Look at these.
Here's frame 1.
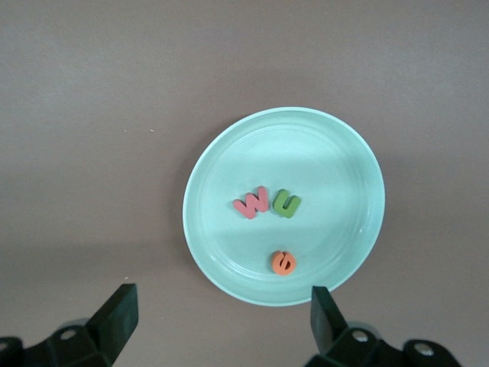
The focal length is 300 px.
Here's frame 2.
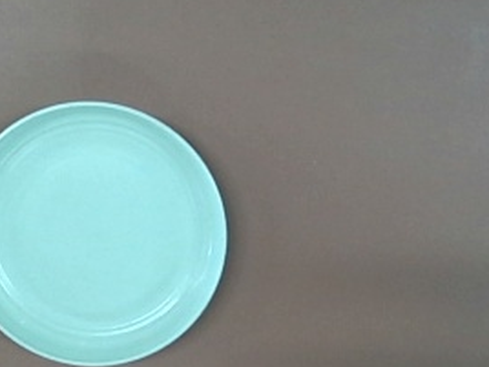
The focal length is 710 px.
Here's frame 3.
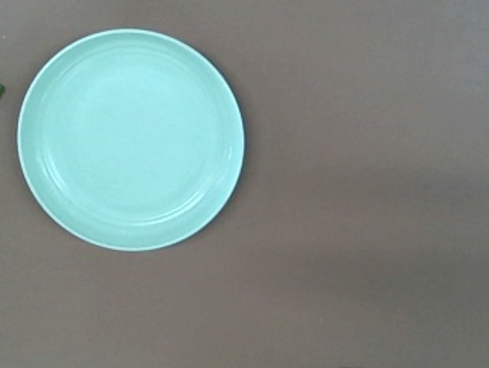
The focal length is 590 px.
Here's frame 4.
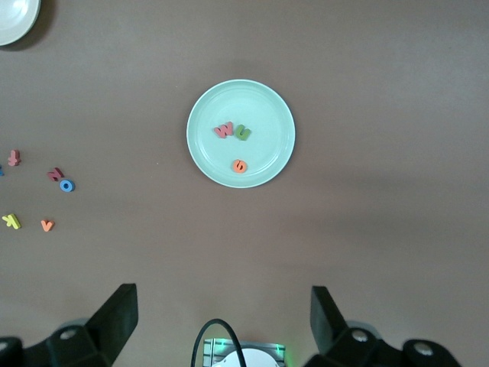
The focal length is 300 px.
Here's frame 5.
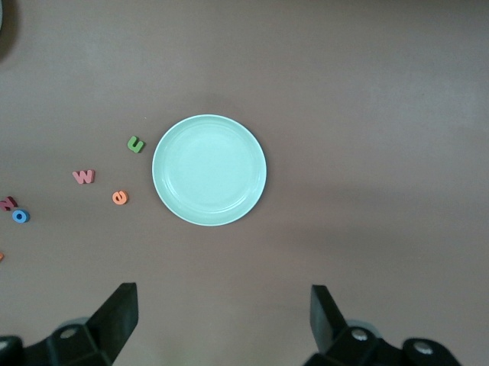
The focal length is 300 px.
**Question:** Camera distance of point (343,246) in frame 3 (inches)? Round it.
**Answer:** 23 inches

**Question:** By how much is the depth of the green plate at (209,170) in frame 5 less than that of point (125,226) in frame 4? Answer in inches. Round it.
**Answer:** 4 inches

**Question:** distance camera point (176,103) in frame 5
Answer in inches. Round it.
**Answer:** 20 inches

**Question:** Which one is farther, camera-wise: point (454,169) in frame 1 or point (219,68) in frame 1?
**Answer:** point (454,169) in frame 1

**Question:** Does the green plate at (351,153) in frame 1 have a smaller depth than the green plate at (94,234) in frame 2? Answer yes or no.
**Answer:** yes

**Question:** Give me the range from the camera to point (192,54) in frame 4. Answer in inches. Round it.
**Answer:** 21 inches

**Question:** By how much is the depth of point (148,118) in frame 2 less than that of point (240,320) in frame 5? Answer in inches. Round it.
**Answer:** 4 inches

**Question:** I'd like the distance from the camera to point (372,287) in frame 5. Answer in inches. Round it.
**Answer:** 24 inches

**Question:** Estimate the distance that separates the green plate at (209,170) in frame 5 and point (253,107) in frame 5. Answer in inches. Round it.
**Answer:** 5 inches

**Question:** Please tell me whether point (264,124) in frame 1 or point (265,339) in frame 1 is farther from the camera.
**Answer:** point (265,339) in frame 1

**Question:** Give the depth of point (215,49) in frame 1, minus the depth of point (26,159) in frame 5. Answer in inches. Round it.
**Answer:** -10 inches

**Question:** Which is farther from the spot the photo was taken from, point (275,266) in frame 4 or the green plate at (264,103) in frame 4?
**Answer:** point (275,266) in frame 4

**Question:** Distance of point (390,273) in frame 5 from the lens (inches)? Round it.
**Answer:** 23 inches

